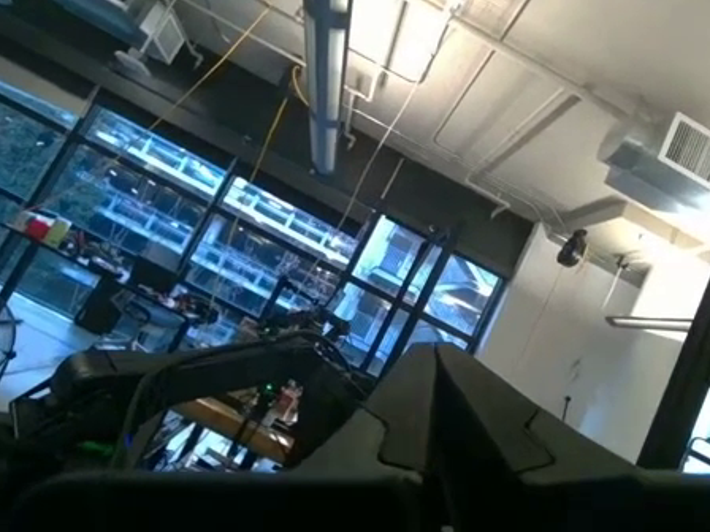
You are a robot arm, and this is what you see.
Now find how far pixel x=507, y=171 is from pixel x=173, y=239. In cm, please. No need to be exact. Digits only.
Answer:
288
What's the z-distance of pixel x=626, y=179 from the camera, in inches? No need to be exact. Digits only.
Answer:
107
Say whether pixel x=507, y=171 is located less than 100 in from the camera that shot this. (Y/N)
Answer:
N
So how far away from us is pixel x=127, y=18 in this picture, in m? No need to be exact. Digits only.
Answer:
3.95
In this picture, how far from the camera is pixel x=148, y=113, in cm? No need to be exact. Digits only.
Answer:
463
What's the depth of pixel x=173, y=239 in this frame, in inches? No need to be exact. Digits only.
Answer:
178
